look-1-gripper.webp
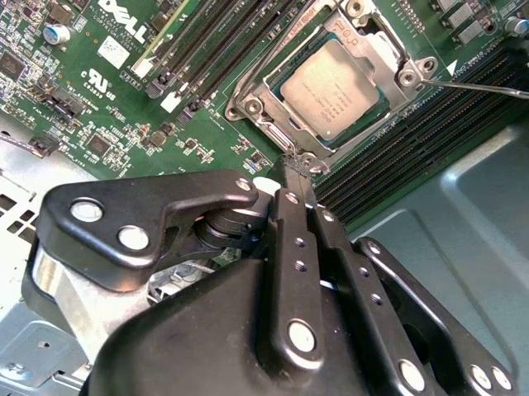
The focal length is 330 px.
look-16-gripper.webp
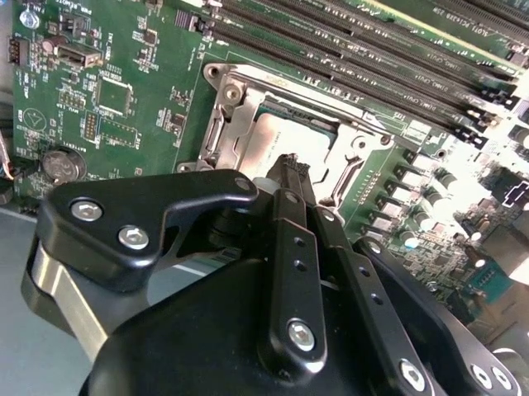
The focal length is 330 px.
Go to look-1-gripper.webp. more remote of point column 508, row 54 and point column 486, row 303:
point column 508, row 54
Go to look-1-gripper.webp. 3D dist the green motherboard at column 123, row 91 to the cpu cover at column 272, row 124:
86 mm
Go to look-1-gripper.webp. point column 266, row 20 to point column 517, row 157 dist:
157 mm
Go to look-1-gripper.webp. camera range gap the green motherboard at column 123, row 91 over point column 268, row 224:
75 mm
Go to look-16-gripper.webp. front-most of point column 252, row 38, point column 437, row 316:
point column 437, row 316
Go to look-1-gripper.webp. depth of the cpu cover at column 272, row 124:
187 mm
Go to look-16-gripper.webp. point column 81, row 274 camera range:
70 mm
